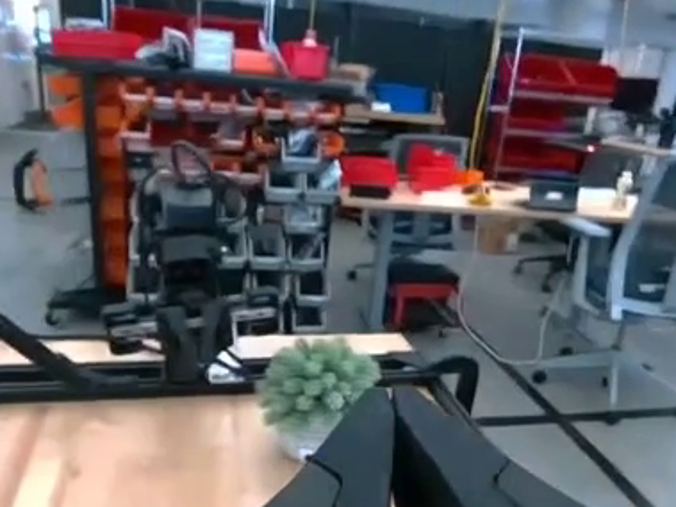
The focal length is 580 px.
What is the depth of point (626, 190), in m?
2.79
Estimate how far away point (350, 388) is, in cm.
64.5
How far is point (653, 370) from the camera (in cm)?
266.2
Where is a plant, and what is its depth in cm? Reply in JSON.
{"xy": [318, 377], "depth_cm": 63.6}
